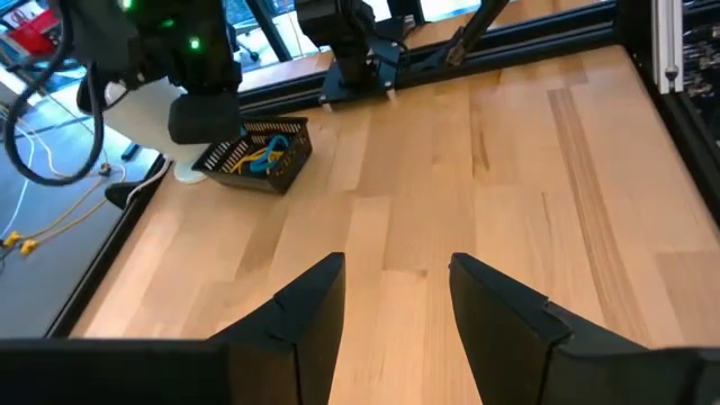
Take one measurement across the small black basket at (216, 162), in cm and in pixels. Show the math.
Actual size ≈ 16.3 cm
Opposite edges: (201, 155), (308, 155)
Size in pixels = 308 - 201 = 107 px
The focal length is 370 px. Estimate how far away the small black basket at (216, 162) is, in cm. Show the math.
Depth = focal length · actual size / size in pixels = 370 · 16.3 / 107 = 56.4 cm
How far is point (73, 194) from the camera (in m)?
2.579
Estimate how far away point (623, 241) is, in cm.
31.3
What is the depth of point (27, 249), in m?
2.319
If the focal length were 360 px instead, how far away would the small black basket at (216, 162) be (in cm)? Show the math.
Depth = focal length · actual size / size in pixels = 360 · 16.3 / 107 = 54.8 cm
